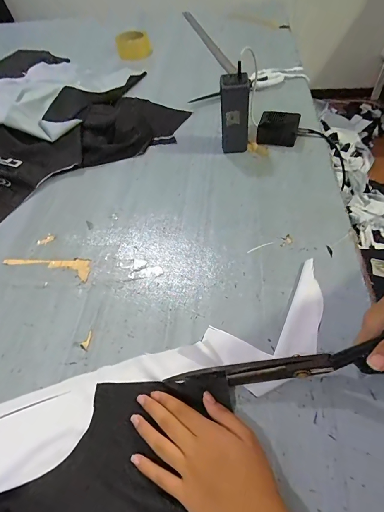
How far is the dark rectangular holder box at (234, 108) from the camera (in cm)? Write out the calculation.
Endpoints: (234, 73), (237, 153)
True size ≈ 14.9 cm
Size in pixels = √((237 − 234)² + (153 − 73)²) = 80 px
Focal length ≈ 310 px
Distance = focal length × true size / size in pixels = 310 × 14.9 / 80 = 57.7 cm
